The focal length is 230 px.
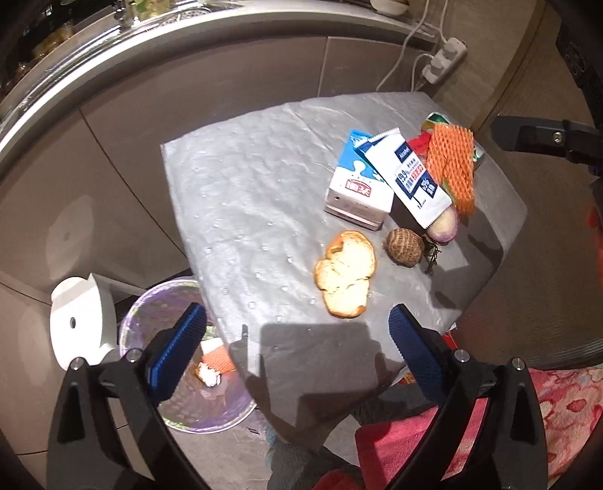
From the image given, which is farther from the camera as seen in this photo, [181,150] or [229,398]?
[229,398]

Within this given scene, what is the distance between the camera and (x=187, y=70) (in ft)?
0.839

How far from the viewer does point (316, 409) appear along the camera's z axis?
0.541 feet

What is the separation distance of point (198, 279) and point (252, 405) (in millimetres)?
228

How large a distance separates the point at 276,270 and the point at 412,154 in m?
0.200

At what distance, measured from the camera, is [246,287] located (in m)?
0.206

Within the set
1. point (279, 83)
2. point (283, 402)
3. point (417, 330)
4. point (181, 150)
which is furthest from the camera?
point (279, 83)

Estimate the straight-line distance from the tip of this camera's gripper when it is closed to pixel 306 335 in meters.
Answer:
0.076

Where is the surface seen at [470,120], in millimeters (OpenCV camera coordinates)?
(448, -323, 411)

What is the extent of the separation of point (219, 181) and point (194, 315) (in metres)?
0.196

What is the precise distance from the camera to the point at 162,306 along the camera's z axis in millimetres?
369

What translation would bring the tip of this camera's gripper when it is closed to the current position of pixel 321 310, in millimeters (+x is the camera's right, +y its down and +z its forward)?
(22, 23, 72)

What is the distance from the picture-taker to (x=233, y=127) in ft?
0.962

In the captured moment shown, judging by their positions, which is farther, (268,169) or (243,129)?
(243,129)

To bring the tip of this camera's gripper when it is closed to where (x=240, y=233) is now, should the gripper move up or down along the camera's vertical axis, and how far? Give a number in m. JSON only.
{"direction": "up", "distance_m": 0.047}

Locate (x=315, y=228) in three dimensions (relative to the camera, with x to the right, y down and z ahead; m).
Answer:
(0.018, -0.018, 0.236)

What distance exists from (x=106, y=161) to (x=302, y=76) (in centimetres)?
41.0

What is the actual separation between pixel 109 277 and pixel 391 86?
3.344 ft

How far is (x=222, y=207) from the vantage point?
238 millimetres

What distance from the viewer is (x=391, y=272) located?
22.3 cm

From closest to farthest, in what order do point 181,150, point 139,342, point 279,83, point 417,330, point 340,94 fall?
point 417,330 → point 181,150 → point 139,342 → point 279,83 → point 340,94

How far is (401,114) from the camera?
0.354 m

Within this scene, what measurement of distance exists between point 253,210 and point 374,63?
18.39 inches

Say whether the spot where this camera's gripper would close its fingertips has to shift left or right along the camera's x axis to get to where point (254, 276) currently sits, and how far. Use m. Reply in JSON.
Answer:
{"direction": "left", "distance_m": 0.039}

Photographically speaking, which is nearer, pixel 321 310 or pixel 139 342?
pixel 321 310

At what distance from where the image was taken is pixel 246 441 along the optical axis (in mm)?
652

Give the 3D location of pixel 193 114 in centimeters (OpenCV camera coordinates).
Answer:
(-18.5, -23.3, 33.7)
